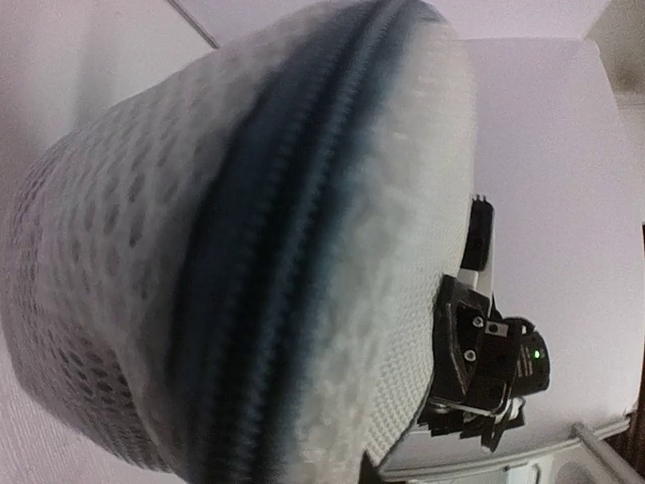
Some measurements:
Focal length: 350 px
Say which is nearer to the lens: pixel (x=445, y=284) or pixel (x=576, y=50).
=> Pixel (x=445, y=284).
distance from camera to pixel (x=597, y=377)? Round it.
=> 0.62 meters.
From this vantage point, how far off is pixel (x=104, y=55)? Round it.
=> 0.30 meters.
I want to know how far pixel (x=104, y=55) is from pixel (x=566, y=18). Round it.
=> 0.96 meters.
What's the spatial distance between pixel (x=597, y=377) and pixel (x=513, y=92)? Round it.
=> 0.76 meters.
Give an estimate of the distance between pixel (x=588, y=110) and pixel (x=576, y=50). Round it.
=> 0.18 meters.
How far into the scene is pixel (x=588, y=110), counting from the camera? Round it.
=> 0.65 meters.
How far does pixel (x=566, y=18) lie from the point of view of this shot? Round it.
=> 0.57 meters.
